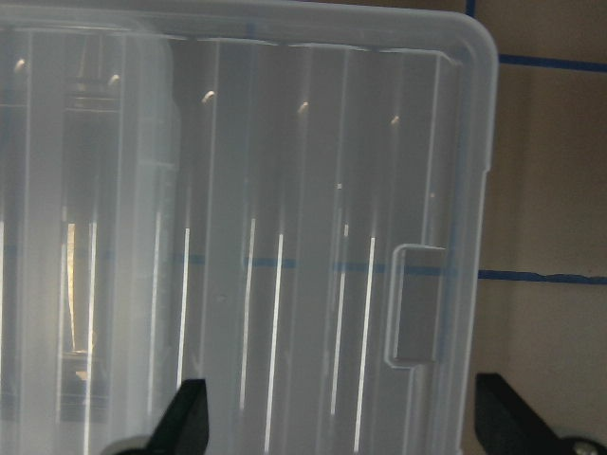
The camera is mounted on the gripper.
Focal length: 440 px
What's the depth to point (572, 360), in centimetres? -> 51.1 centimetres
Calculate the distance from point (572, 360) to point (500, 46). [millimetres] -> 370 millimetres
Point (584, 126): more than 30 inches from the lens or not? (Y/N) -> N
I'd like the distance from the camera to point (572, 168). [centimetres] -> 49.5 centimetres
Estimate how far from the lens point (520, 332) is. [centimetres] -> 50.5 centimetres
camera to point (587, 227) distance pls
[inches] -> 19.7 inches
